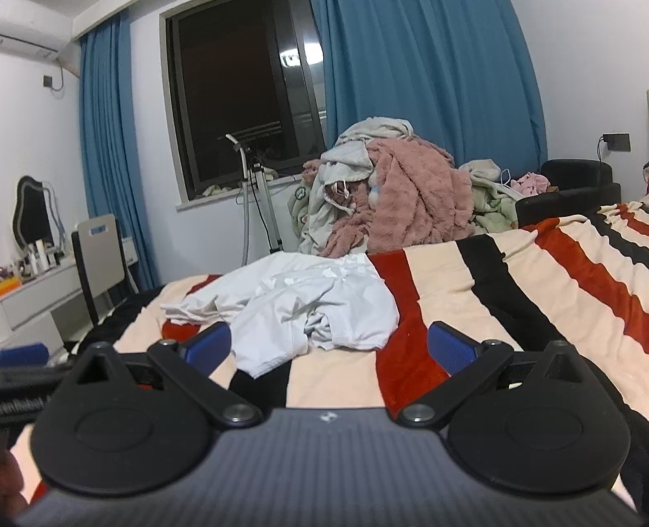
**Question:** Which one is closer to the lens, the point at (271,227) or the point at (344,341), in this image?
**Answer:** the point at (344,341)

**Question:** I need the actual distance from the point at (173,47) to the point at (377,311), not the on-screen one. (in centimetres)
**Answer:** 225.0 cm

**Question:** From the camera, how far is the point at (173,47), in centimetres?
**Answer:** 156.2 cm

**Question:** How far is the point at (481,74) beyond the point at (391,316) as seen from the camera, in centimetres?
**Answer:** 102.1 cm

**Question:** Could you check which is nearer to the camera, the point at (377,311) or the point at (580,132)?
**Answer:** the point at (377,311)

